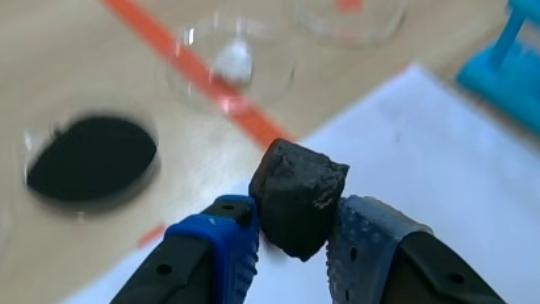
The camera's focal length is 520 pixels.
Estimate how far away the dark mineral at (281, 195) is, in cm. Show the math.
Real size ~ 2.4 cm
Edge pixels: (251, 183), (335, 216)
Apparent size = sqrt((335 - 251)**2 + (216 - 183)**2) = 90 px
Distance from the camera = focal length * real size / apparent size = 520 * 2.4 / 90 = 13.9 cm
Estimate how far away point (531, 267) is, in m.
0.28
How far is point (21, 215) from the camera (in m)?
0.30
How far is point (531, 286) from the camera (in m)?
0.28
